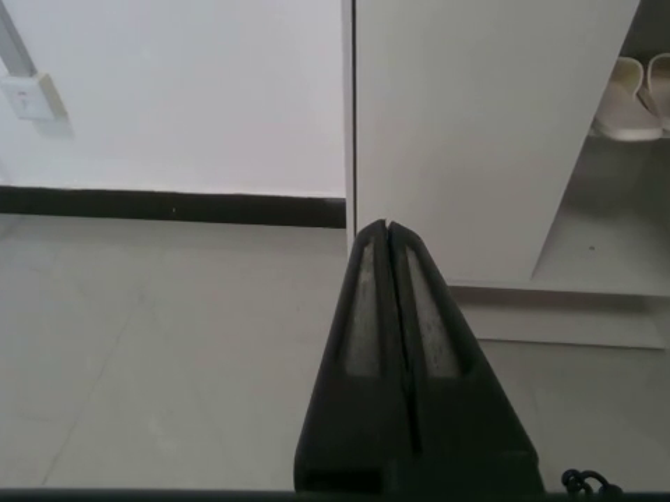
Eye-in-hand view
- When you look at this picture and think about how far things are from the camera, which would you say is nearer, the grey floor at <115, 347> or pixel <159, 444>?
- Pixel <159, 444>.
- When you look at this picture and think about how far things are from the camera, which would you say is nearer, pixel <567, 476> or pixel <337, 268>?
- Pixel <567, 476>.
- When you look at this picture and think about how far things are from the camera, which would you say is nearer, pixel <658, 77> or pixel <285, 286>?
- Pixel <658, 77>.
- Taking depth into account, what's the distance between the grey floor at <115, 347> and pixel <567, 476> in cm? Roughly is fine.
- 71 centimetres.
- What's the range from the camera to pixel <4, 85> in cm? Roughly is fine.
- 78 centimetres.
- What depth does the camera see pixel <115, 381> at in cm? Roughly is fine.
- 72 centimetres.
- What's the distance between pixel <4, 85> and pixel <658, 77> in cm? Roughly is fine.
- 99 centimetres.
